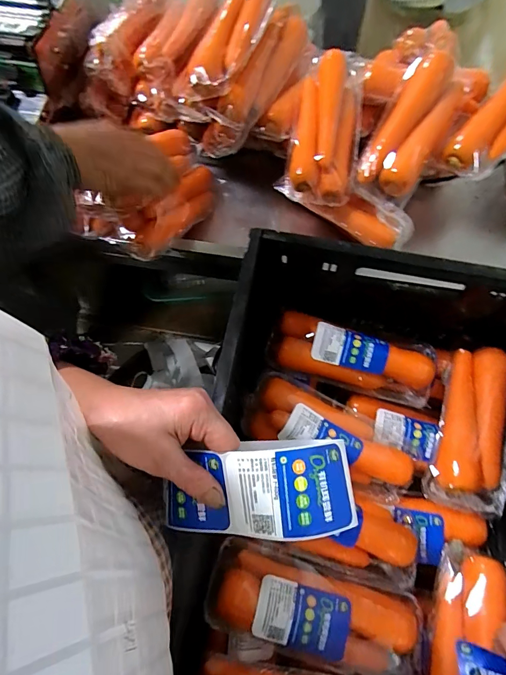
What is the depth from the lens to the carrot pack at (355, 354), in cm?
51.5
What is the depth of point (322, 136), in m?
0.529
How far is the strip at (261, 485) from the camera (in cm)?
28.0
